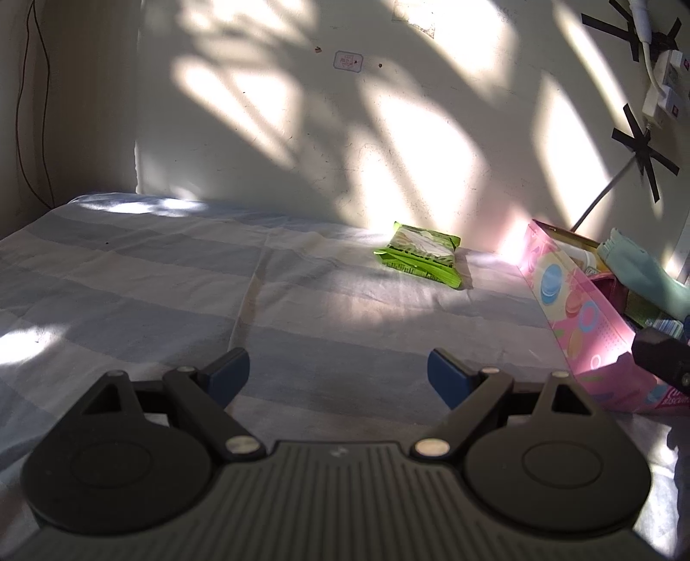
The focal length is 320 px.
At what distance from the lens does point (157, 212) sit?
380 mm

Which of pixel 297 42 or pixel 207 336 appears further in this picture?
pixel 297 42

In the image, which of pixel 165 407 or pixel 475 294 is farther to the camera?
pixel 475 294

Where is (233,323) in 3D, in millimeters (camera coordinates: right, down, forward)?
(-76, 33, 226)

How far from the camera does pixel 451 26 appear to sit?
293 millimetres

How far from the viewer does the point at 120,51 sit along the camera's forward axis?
306 mm

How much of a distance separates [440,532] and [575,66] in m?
0.533

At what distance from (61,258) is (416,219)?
450 mm

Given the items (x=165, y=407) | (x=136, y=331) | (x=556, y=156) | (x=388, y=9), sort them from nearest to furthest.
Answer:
1. (x=165, y=407)
2. (x=136, y=331)
3. (x=388, y=9)
4. (x=556, y=156)

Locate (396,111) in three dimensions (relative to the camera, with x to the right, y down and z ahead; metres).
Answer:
(0.074, -0.208, 0.362)

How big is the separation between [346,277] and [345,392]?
0.456ft

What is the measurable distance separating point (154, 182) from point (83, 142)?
0.174 meters

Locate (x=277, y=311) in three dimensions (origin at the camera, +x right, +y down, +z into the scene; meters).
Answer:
(-0.047, 0.026, 0.248)

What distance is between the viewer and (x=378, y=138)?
1.255ft

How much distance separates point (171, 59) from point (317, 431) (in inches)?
18.52

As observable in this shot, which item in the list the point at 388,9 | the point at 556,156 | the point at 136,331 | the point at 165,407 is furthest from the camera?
the point at 556,156

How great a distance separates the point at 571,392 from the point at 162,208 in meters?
0.467

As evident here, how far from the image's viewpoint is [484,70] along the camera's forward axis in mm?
320

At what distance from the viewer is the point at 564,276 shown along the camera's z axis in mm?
280

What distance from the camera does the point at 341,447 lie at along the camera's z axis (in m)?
0.061

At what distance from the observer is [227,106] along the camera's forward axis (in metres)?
0.365

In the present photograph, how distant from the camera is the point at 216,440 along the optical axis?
60 millimetres

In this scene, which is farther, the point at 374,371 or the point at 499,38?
the point at 499,38
